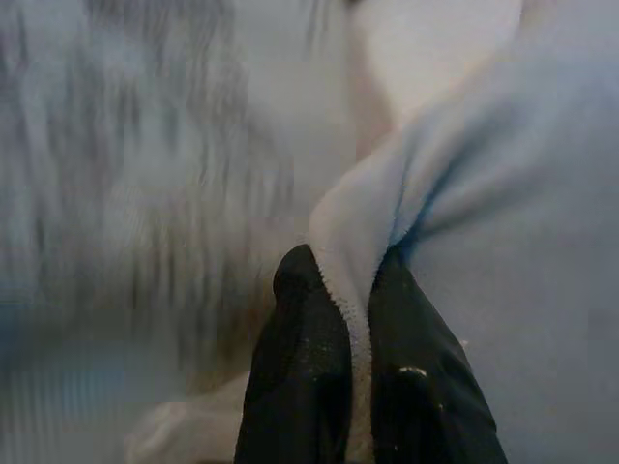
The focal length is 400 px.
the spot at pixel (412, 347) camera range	6 centimetres
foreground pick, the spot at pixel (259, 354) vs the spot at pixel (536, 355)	The spot at pixel (259, 354)
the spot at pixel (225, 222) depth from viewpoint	10 centimetres
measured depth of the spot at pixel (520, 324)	9 centimetres
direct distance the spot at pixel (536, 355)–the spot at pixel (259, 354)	6 centimetres
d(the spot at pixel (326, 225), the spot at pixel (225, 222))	3 centimetres
